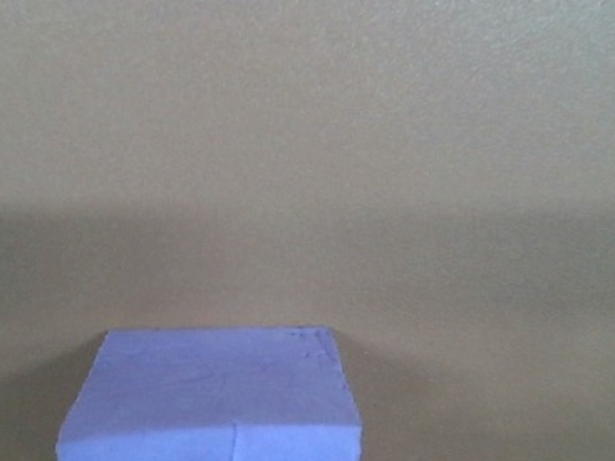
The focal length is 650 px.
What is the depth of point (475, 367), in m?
0.190
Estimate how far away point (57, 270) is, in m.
0.179
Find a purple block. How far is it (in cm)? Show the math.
Position in the image: (213, 423)
Opposite edges: (62, 426), (358, 421)
Apparent span = √((358 - 62)² + (426 - 421)²) = 296 px
Physical span ≈ 5.8 cm
Depth = focal length × physical span / apparent span = 650 × 5.8 / 296 = 12.7 cm
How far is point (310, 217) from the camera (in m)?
0.177
